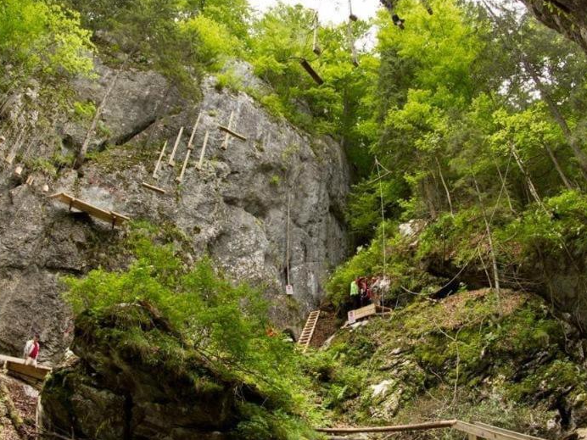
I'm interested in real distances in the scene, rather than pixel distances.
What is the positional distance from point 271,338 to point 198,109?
48.9 ft

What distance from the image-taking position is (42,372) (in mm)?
13830

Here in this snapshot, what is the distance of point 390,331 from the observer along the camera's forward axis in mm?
16874

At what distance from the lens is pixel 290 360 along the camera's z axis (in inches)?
410

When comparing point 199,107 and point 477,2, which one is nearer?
point 477,2

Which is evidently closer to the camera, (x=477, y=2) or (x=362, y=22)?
(x=477, y=2)

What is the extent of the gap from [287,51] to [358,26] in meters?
4.33

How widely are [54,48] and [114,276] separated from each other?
41.8 feet

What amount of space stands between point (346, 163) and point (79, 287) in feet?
63.7

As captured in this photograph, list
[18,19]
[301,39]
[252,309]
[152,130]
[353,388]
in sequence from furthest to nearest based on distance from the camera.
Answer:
1. [301,39]
2. [152,130]
3. [18,19]
4. [353,388]
5. [252,309]

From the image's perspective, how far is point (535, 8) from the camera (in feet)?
23.5

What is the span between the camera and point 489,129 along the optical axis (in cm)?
1836

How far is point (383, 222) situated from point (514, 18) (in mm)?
7432

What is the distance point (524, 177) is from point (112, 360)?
533 inches

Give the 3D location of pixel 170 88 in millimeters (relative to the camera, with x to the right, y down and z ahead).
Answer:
(-4646, -4996, 23694)

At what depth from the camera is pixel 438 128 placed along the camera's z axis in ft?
63.9

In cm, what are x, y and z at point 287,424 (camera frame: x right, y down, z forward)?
(-10, 320, 993)

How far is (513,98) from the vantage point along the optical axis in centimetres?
1881

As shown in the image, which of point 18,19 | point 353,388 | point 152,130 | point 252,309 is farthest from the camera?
point 152,130

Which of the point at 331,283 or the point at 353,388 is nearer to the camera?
the point at 353,388

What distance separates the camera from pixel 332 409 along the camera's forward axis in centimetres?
1467

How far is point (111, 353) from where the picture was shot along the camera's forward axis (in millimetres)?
9958

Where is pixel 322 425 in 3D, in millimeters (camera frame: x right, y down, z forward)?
(584, 4057, 12519)
